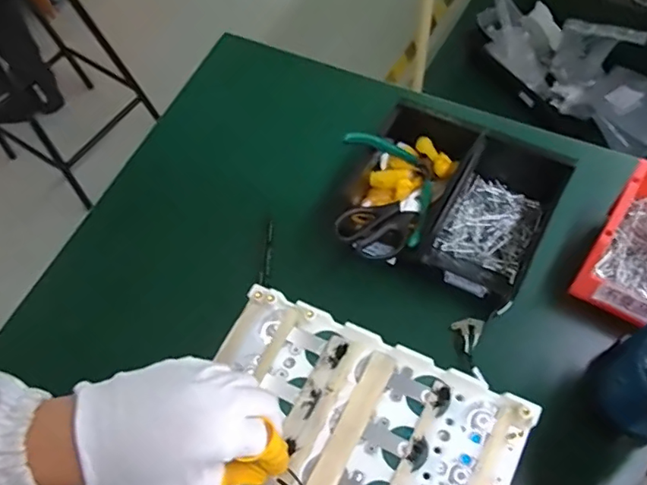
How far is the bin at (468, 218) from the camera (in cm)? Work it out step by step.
Edges: (343, 139), (550, 217)
Actual size: about 24.8 cm
Size in pixels = sqrt((550 - 343)^2 + (217 - 139)^2) = 221 px
Focal length: about 520 px
Distance from the camera = focal length * actual size / size in pixels = 520 * 24.8 / 221 = 58.4 cm
